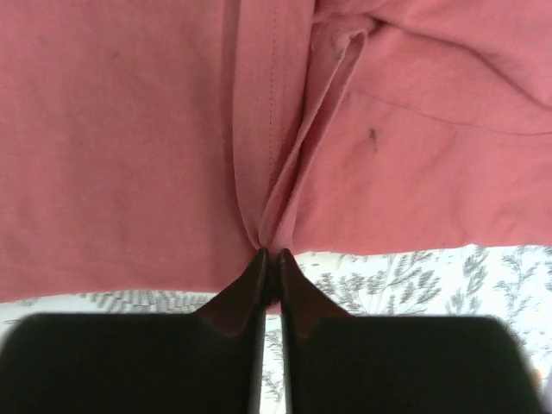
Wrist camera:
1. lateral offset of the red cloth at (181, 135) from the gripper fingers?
For the red cloth at (181, 135): 1.7 in left.
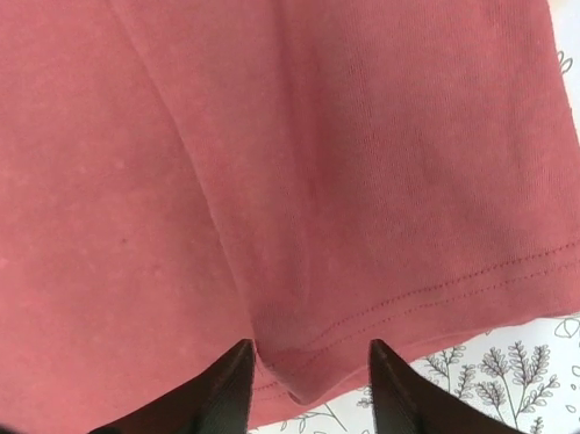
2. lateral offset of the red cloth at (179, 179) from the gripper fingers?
For the red cloth at (179, 179): 1.7 in left.
